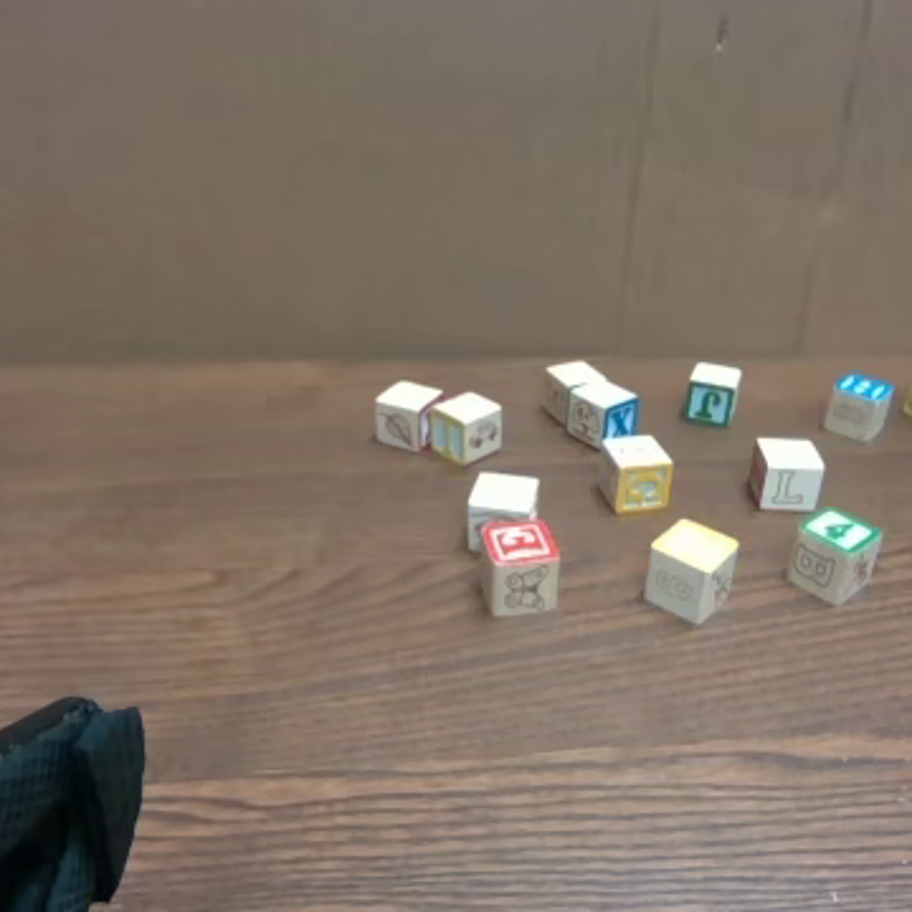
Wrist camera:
Q1. Tapping the white cube near (789, 464) on its right side as the camera sees it: will that move the white cube near (789, 464) away from the red-faced cube near (523, 553)? Answer in JSON.
A1. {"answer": "no"}

Q2. If columns are counted from the image's right edge, is the pale cube near (839, 540)'s column number minus the red-faced cube near (523, 553)'s negative or positive? Answer in JSON.
A2. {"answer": "negative"}

